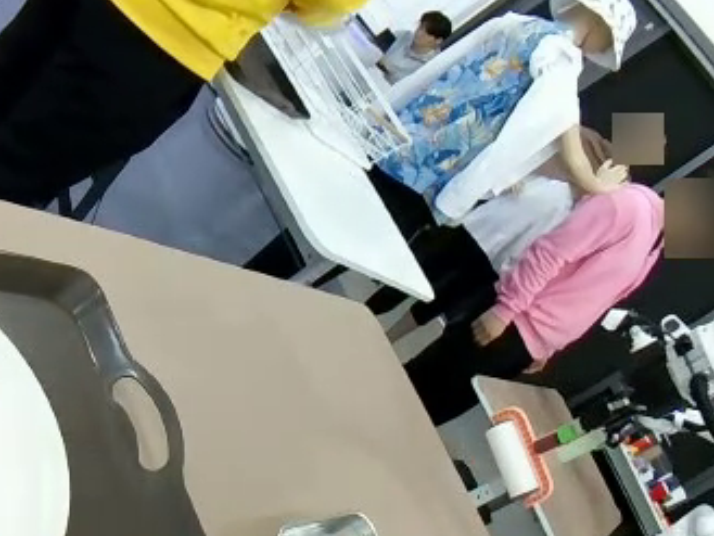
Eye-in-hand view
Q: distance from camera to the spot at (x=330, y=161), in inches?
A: It's 68.0 in away.
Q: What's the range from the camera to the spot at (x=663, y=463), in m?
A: About 4.324 m from the camera.
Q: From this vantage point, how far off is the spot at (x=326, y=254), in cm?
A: The camera is 137.6 cm from the spot at (x=326, y=254).
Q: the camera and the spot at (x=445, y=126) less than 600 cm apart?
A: Yes.
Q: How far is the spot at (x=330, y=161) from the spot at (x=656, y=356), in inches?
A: The distance is about 37.6 in.
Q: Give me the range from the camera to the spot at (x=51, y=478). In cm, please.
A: Roughly 47.3 cm from the viewpoint.
